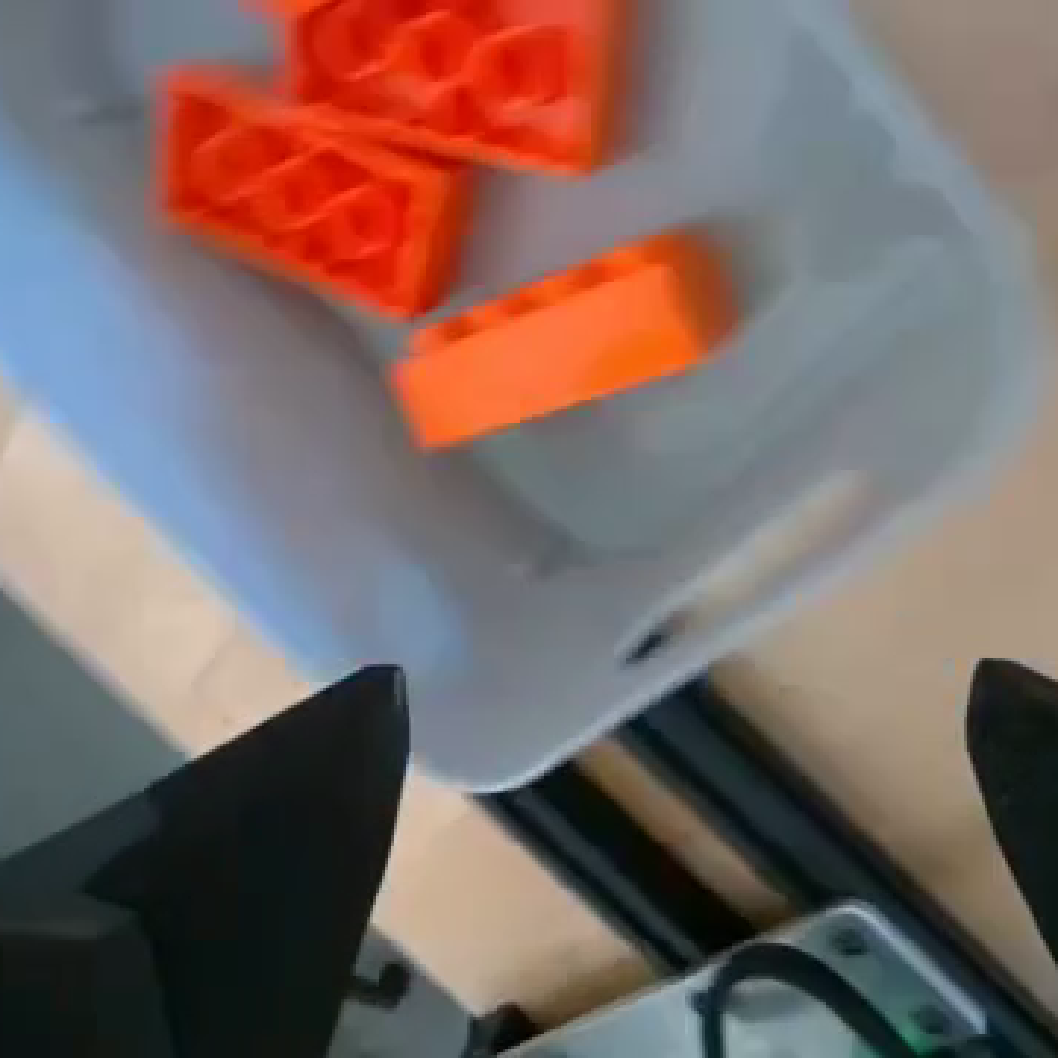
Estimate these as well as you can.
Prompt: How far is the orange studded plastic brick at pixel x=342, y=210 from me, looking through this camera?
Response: 19.3 cm from the camera.

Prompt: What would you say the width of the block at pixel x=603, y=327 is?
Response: 2.4 cm or so.

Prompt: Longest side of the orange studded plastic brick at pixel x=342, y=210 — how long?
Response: It comes to about 7.0 cm.

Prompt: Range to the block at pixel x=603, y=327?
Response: Approximately 18.1 cm.

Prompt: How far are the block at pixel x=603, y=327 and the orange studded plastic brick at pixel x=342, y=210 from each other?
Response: Looks like 6.1 cm.

